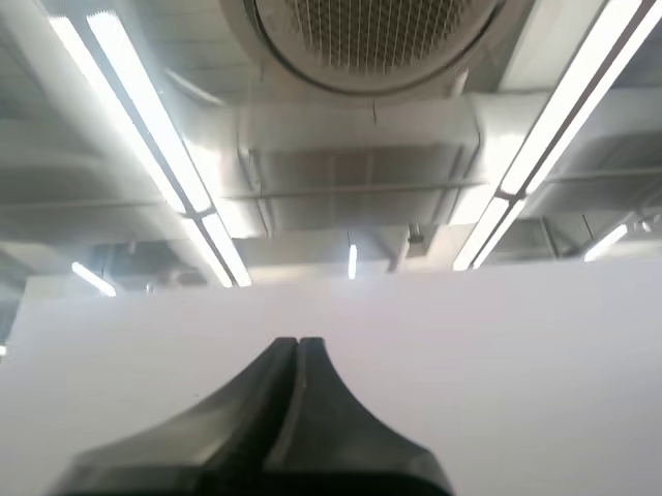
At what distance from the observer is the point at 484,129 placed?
216.3 centimetres

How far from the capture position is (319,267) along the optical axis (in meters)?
4.440

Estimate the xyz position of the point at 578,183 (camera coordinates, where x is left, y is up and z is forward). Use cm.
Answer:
(-150.3, 39.9, 249.6)

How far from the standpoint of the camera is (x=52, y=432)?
56.4cm

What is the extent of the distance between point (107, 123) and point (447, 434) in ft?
6.726

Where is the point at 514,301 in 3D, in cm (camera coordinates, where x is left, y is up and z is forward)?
(-28.8, -8.9, 65.6)

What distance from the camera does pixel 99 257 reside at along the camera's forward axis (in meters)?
3.401

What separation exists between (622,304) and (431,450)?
397 millimetres

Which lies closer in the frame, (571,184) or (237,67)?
(237,67)

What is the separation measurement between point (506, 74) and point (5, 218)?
10.435 ft

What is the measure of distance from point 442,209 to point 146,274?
2.644 m

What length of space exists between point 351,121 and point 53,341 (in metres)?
1.794

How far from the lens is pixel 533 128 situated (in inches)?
74.03

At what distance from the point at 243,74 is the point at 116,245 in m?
2.053

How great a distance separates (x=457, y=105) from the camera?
87.68 inches

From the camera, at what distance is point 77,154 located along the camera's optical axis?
2.118 m

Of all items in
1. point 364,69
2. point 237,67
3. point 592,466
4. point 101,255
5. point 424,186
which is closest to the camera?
point 592,466

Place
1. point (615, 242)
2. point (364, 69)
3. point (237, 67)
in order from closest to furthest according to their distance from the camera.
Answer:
point (364, 69)
point (237, 67)
point (615, 242)

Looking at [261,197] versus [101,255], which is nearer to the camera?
[261,197]

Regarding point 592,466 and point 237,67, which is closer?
point 592,466

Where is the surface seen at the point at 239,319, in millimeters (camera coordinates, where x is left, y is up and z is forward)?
(157, -115, 636)

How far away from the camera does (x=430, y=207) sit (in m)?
2.675

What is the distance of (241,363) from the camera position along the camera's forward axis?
60.6 centimetres
